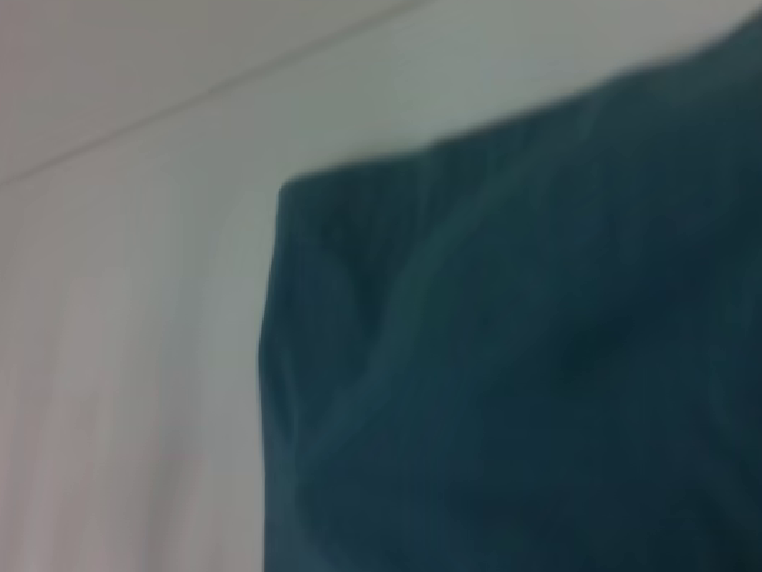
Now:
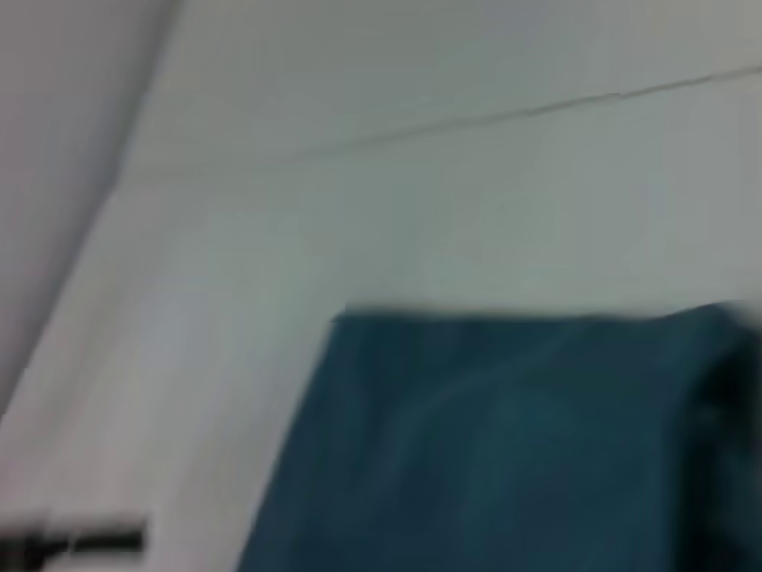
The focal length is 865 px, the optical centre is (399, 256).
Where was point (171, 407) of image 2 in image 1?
[78, 414]
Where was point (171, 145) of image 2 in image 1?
[21, 118]
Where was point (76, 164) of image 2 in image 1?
out of view
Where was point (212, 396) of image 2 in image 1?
[120, 392]
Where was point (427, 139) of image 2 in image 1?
[300, 48]
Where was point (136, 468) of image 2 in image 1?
[54, 488]
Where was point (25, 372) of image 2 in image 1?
out of view
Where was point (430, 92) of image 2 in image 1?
out of view
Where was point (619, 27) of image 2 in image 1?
out of view
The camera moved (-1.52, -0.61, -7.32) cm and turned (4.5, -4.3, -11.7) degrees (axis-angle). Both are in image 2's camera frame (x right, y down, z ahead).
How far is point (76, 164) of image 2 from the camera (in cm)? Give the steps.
Same point in image 1: out of view, so can't triangulate
Estimated depth ≈ 91.5 cm
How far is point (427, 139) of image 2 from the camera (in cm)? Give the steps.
Same point in image 1: (300, 48)
Lens distortion: small
With the camera's turn undone = (300, 48) rotated by (-4.5, 4.3, 11.7) degrees = (402, 110)
Shift in y = 110 − 139 = -29 px
Pixels from centre = 110 − 256 = -146 px
Depth = (focal length × move down − pixels from centre × move ahead) ÷ shift = (865 × (-0.61) − (-146) × (-7.32)) ÷ (-29) = (-527.65 − 1068.72) ÷ (-29) = -1596.37 ÷ (-29) = 55.0 cm
